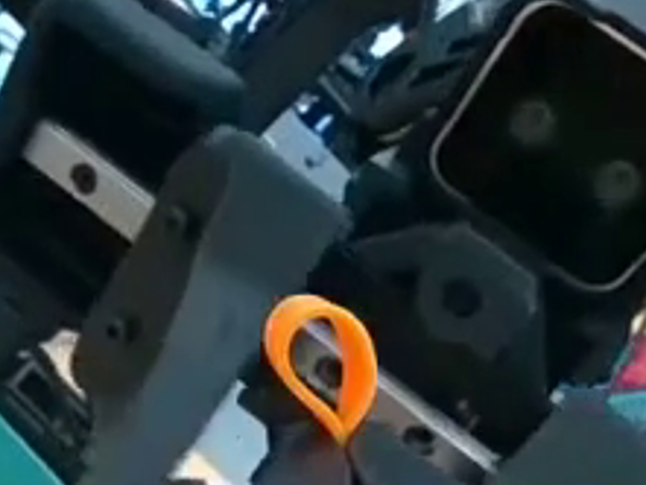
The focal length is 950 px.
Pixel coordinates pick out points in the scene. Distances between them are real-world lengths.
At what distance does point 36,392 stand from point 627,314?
1.624ft

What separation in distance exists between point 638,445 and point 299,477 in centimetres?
8.3

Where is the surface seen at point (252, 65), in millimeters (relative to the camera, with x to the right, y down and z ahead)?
(-39, -95, 522)

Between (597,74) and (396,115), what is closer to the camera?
(597,74)

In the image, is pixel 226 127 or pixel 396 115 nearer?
pixel 226 127

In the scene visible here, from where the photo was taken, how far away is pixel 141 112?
18.4 cm

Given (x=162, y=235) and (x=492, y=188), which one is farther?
(x=492, y=188)

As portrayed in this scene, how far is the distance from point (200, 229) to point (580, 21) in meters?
0.074

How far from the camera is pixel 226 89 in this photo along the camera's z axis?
0.588 feet

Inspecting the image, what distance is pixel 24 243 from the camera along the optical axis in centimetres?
19.3

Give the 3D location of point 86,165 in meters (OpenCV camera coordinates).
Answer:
(-0.046, -0.015, 0.181)

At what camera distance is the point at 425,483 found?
0.286 ft

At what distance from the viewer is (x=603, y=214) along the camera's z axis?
0.583 ft

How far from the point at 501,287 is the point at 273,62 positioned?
364 millimetres

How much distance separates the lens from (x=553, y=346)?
18.5 centimetres

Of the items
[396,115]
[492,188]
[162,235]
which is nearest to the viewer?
[162,235]

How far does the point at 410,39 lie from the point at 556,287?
6.21 inches

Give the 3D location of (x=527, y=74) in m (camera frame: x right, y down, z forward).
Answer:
(0.036, -0.029, 0.174)

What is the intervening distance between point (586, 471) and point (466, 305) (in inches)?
1.59

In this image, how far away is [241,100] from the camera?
183 mm

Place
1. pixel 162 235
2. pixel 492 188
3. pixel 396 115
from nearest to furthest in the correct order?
pixel 162 235 < pixel 492 188 < pixel 396 115

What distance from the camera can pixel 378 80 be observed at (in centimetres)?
31.1

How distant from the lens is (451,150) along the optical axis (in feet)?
0.607
